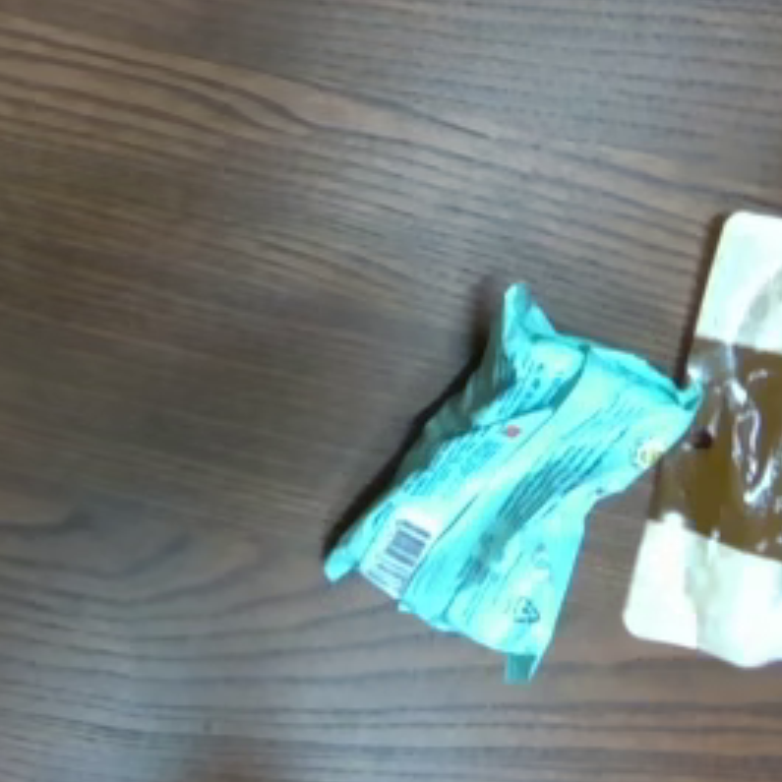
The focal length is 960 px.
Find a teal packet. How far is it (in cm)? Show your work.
Pixel: (565, 417)
Endpoints: (426, 621), (599, 346)
Size in the image = sqrt((599 - 426)**2 + (621 - 346)**2) = 325 px
Actual size ~ 11.1 cm
Distance from the camera = focal length * actual size / size in the image = 960 * 11.1 / 325 = 32.8 cm
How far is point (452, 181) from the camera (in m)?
0.330
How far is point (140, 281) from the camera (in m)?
0.333
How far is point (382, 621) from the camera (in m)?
0.349
